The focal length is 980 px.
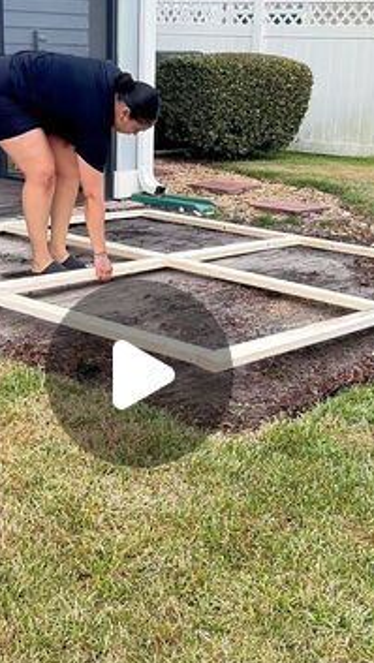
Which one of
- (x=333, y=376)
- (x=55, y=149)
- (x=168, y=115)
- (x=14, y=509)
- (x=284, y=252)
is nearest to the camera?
(x=14, y=509)

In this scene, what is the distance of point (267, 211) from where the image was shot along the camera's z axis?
744 cm

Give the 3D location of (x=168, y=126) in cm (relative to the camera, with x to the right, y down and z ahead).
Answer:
(-20, -212, 1024)

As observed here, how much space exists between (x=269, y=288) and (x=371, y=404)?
4.71ft

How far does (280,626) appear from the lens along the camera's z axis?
209cm

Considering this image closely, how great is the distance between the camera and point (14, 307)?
4.15m

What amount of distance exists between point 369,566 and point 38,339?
205 centimetres

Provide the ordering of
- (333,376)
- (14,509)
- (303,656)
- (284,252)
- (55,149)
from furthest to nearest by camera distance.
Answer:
(284,252) → (55,149) → (333,376) → (14,509) → (303,656)

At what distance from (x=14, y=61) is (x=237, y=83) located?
5.52m

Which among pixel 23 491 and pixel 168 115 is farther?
pixel 168 115

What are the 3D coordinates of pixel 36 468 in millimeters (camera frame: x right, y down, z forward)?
(-430, 393, 2773)

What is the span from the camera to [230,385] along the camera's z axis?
11.8 ft

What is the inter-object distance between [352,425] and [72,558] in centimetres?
124

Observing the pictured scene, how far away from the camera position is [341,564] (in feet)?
7.69

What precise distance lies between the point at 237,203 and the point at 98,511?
5486 mm

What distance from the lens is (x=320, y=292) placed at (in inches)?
180

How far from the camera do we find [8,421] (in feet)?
10.1

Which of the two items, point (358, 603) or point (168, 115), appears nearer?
point (358, 603)

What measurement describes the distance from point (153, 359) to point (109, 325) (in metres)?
0.31

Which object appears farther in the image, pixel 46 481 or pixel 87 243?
pixel 87 243

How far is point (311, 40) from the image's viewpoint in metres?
11.4

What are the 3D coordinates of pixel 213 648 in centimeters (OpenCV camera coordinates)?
(5, 66, 200)

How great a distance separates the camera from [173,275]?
5.28m
